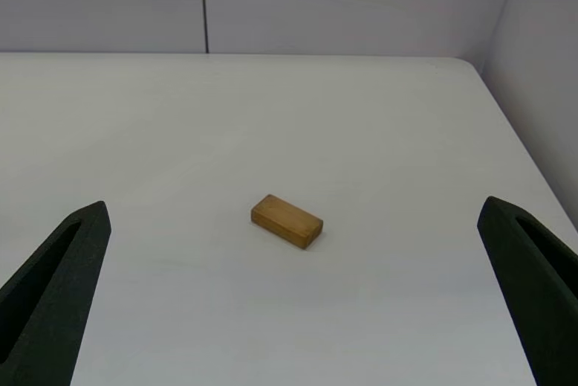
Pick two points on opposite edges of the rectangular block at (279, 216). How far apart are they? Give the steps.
True span ≈ 6.3 cm
Endpoints: (256, 204), (316, 237)
Apparent span = √((316 - 256)² + (237 - 204)²) = 68 px
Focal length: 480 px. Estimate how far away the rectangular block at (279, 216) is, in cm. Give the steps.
Depth = focal length × true span / apparent span = 480 × 6.3 / 68 = 44.5 cm
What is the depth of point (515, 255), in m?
0.106
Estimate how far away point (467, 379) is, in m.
0.332
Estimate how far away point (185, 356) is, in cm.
34.7
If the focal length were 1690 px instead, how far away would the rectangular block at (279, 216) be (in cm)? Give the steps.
Depth = focal length × true span / apparent span = 1690 × 6.3 / 68 = 156.6 cm
